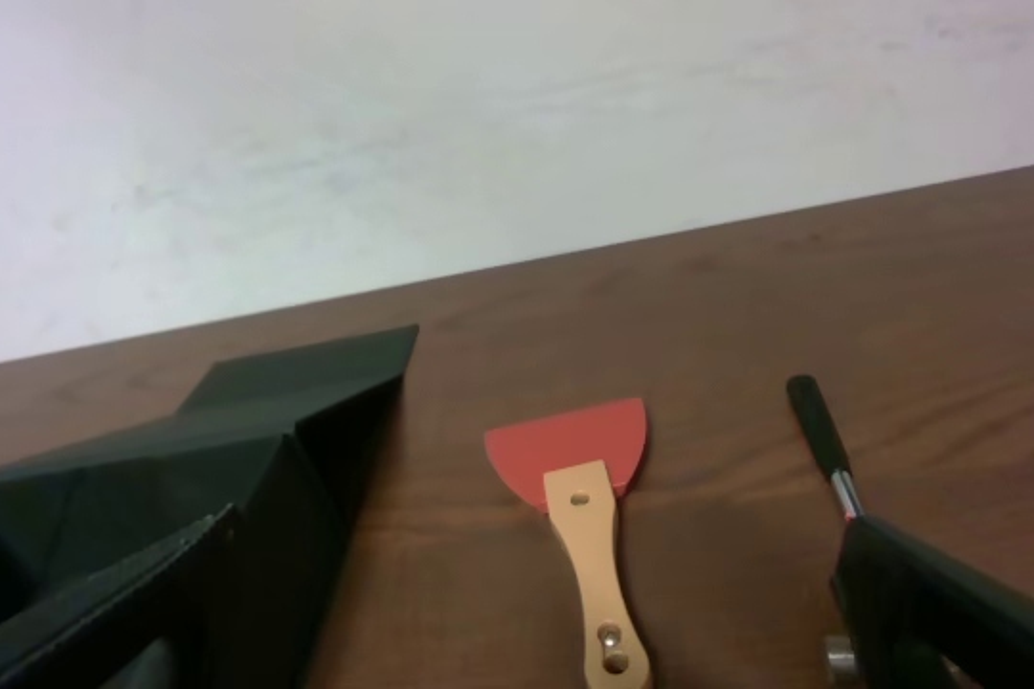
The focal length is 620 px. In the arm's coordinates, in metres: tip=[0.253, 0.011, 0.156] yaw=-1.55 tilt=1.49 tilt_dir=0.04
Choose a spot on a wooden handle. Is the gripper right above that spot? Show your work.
Wooden handle: at (581, 498)
Spot straight below the gripper: below the picture
Gap right in the picture ≈ -0.013 m
Gap up in the picture ≈ 0.172 m
Picture right, in the arm's axes = (cos(yaw), sin(yaw)) = (cos(-1.55), sin(-1.55)) = (0.021, -1.000)
Picture up, in the arm's axes = (-sin(yaw), cos(yaw)) = (1.000, 0.021)
Move = gap right * picture right + gap up * picture up = -0.013 * (0.021, -1.000) + 0.172 * (1.000, 0.021) = (0.172, 0.017) m
New position = tip + move = (0.253, 0.011) + (0.172, 0.017) = (0.425, 0.028) m
Length of the move = sqrt(0.172^2 + 0.017^2) = 0.173 m
Lined up (within 0.02 m)? 0.173 >= 0.02, so no
